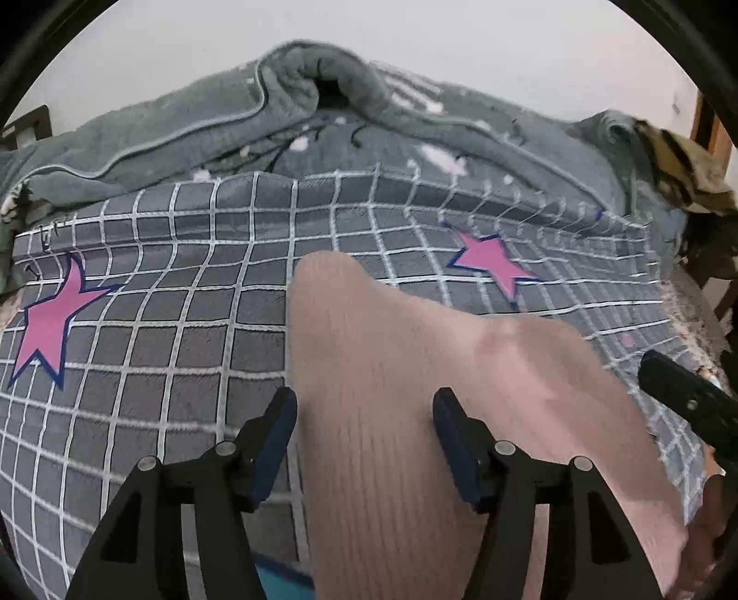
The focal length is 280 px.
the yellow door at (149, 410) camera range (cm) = can't see any yellow door
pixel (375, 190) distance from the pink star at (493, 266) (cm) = 14.4
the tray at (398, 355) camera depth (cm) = not in this picture
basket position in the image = not in the image
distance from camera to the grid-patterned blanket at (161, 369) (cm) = 15.2
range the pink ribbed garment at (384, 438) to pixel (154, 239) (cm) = 27.6
